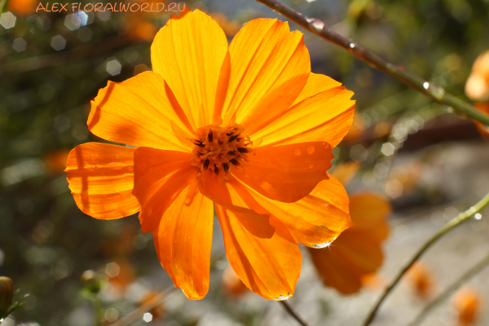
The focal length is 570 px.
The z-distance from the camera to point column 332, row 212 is 11.2cm.
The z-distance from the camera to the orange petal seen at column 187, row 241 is 10.9cm.
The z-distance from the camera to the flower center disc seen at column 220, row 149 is 12.6cm.
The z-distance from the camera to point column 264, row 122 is 12.0cm.
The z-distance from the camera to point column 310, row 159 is 11.0cm.
